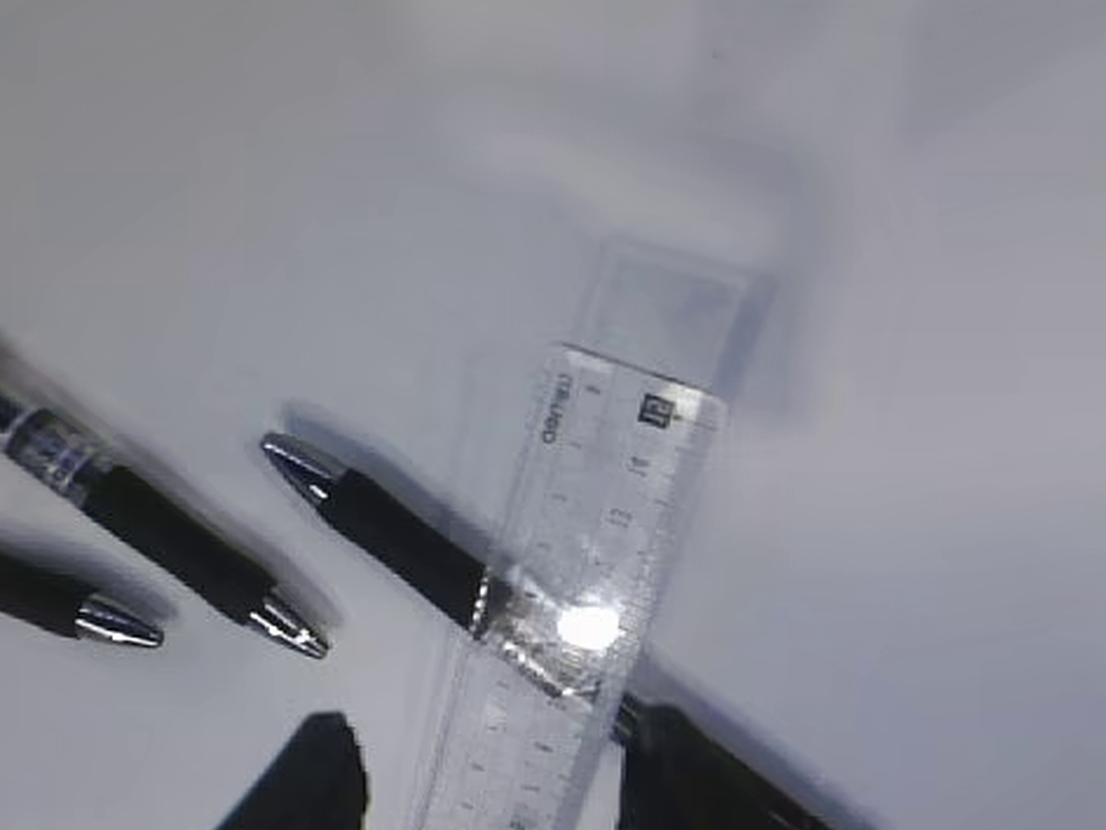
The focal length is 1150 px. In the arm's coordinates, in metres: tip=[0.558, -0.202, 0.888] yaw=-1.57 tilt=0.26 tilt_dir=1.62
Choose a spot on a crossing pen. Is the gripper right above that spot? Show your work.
Crossing pen: pixel (406, 535)
Where the gripper would land: (590, 467)
Offset right in the image ~ -0.034 m
Offset up in the image ~ -0.019 m
Image right, in the arm's axes = (cos(yaw), sin(yaw)) = (cos(-1.57), sin(-1.57)) = (0.001, -1.000)
Image up, in the arm's axes = (-sin(yaw), cos(yaw)) = (1.000, 0.001)
Move = offset right * image right + offset up * image up = -0.034 * (0.001, -1.000) + (-0.019) * (1.000, 0.001) = (-0.019, 0.034) m
New position = tip + move = (0.558, -0.202) + (-0.019, 0.034) = (0.539, -0.168) m
Distance to move = sqrt((-0.019)**2 + 0.034**2) = 0.039 m
Lined up (within 0.02 m)? 0.039 >= 0.02, so no
